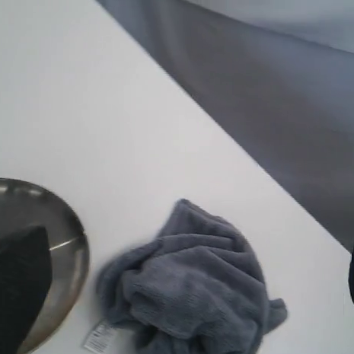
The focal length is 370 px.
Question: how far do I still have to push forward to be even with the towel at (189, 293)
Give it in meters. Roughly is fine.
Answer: 0.29 m

